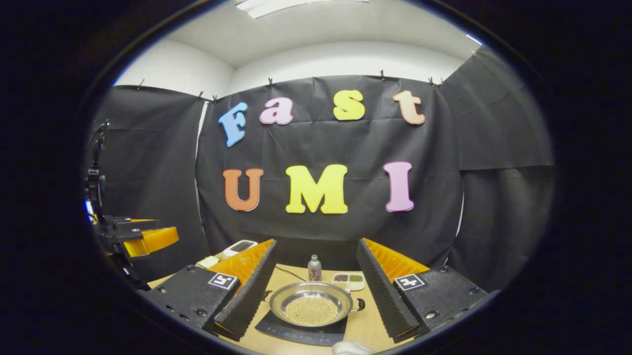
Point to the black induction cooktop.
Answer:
(301,333)

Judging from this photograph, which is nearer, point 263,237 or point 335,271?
point 335,271

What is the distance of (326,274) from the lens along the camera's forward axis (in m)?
0.71

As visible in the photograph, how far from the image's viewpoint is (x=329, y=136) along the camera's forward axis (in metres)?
0.89

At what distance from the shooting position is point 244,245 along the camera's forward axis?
0.73m

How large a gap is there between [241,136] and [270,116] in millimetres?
257

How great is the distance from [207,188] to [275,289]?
90.7 centimetres

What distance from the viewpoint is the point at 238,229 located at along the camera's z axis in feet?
3.04

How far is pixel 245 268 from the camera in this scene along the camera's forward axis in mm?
87

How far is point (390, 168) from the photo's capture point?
78.6 cm

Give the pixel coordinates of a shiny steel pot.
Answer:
(310, 308)

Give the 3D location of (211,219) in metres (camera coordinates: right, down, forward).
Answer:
(-0.778, 0.323, 0.957)

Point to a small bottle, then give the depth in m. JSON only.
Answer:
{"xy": [314, 268], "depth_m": 0.605}

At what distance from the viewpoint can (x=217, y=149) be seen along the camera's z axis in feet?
3.32

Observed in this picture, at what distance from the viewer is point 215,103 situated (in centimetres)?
109.4

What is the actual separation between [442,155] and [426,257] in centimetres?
72.3

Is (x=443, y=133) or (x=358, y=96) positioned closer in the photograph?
(x=443, y=133)

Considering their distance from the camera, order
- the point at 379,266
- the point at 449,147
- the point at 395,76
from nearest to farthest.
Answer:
the point at 379,266
the point at 449,147
the point at 395,76

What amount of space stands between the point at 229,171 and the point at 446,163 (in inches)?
54.62

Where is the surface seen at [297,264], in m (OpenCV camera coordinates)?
(-0.119, 0.590, 0.868)
